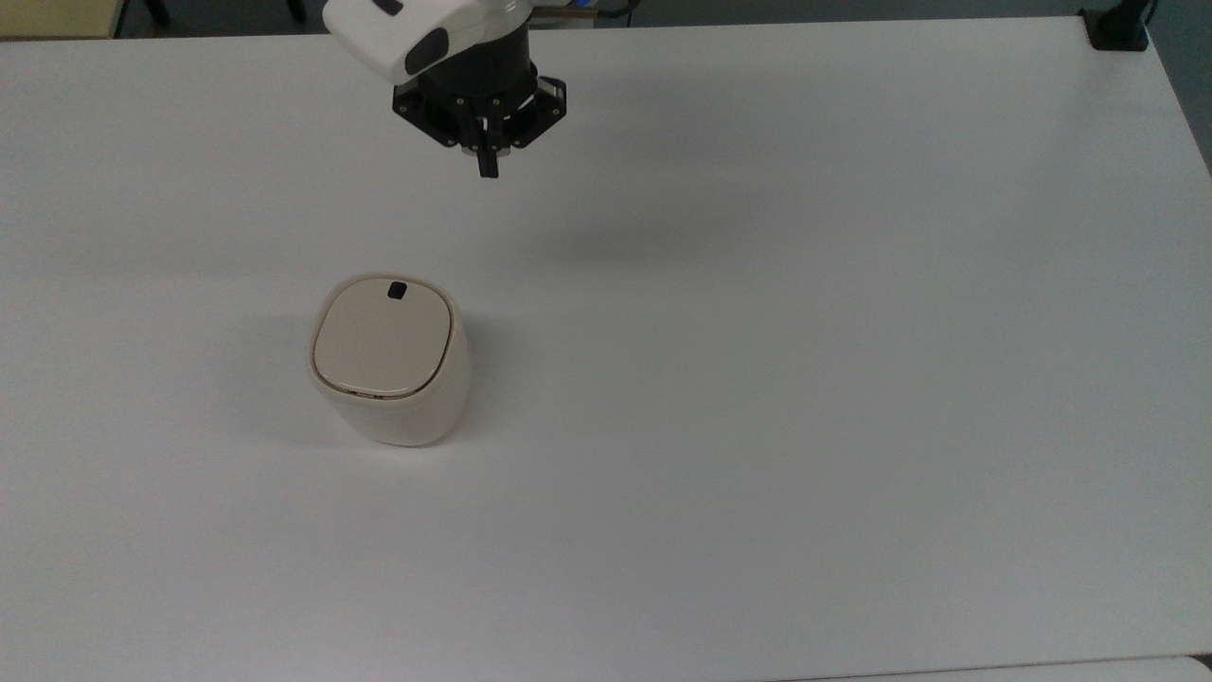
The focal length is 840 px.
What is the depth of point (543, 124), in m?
0.628
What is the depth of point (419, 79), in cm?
58.8
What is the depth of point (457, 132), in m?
0.645
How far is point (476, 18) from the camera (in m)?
0.491
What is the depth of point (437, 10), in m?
0.476
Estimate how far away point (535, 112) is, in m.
0.627
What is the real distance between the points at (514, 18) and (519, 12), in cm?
0.5
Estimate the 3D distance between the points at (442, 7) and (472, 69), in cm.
6.7
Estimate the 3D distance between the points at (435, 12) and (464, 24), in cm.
2.0
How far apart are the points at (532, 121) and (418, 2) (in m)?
0.160
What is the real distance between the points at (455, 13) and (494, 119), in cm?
13.7
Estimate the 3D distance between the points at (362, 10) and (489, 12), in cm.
7.2
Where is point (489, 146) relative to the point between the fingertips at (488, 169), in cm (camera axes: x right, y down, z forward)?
0.7, -0.8, -4.5
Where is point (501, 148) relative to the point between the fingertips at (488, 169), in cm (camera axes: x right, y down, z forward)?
1.6, -0.7, -4.3
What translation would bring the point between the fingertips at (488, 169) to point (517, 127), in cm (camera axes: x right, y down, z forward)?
2.9, -2.2, -4.8
